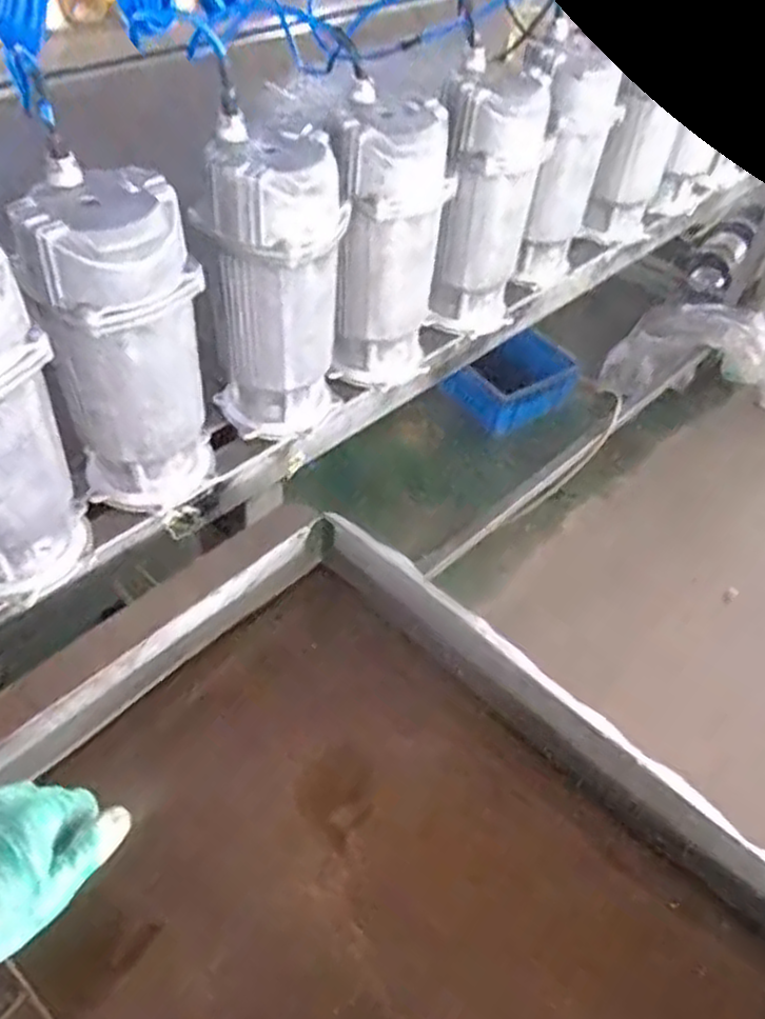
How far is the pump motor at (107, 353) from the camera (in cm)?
70.1
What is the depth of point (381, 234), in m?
0.808
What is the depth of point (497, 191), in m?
0.888
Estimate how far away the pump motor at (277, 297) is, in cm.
79.0
